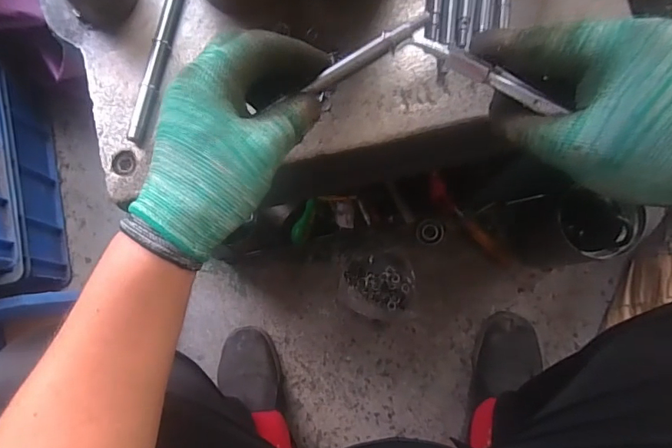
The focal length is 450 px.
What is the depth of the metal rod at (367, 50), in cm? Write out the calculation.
Edge pixels: (304, 93), (428, 13)
Real size ≈ 9.0 cm
Size in pixels = √((428 − 304)² + (93 − 13)²) = 148 px
Distance = focal length × real size ÷ size in pixels = 450 × 9.0 ÷ 148 = 27.4 cm
